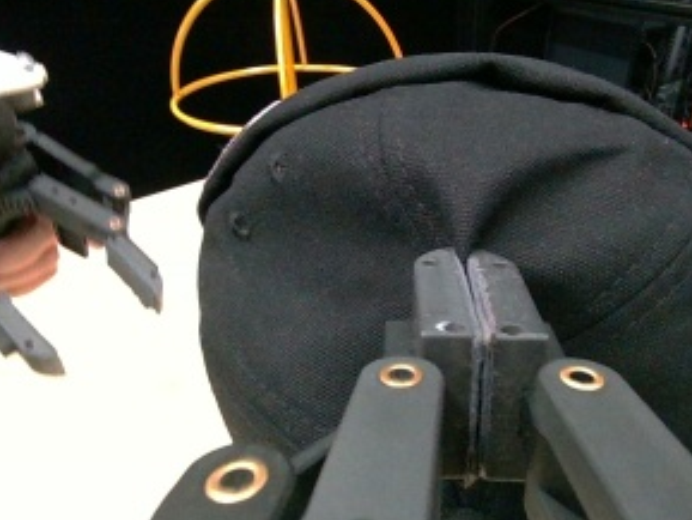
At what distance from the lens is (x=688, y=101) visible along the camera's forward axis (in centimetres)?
163.9

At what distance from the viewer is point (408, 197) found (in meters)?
0.118

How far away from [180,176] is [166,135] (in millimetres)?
102

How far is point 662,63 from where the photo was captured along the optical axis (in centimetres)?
156.7

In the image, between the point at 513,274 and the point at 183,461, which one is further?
the point at 183,461

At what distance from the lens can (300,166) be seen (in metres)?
0.136

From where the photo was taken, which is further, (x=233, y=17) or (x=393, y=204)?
(x=233, y=17)

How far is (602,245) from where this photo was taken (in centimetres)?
10.4

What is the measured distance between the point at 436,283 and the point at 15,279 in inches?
11.66

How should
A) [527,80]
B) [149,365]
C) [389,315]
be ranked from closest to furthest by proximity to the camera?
1. [389,315]
2. [527,80]
3. [149,365]

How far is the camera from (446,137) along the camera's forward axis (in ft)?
0.412

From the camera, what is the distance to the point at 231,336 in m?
0.140

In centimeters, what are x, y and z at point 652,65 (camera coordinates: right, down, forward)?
(95.9, -60.9, 151.2)

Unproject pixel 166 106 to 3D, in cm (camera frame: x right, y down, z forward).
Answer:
(-38.9, -33.7, 118.9)

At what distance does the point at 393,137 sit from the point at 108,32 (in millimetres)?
1135

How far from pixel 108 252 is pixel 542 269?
0.238 metres

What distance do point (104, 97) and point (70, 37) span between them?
121 millimetres

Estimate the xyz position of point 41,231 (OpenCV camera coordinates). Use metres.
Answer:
(-0.171, -0.017, 0.317)

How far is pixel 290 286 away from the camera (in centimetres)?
13.6

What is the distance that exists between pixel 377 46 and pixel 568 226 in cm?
141.3

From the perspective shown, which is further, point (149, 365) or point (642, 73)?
point (642, 73)

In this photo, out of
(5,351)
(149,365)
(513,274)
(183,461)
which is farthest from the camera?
(149,365)

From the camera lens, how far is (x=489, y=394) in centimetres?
7.9
